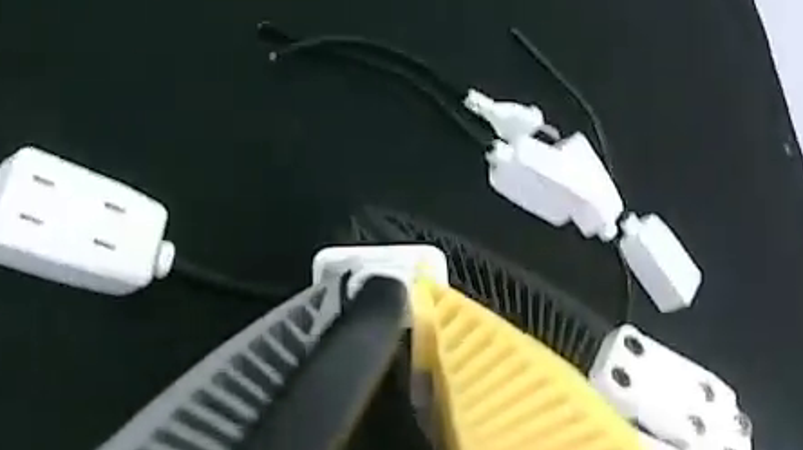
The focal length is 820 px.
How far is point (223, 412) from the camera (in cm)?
9.5
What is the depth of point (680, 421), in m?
0.16
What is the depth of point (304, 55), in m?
0.36
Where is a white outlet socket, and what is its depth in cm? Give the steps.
Position in the image: (66, 225)
Opposite edges: (58, 283), (98, 174)
Size in the image = √((98 − 58)² + (283 − 174)²) = 116 px
Actual size ≈ 3.5 cm
Distance from the camera = focal length × actual size / size in the image = 820 × 3.5 / 116 = 24.7 cm
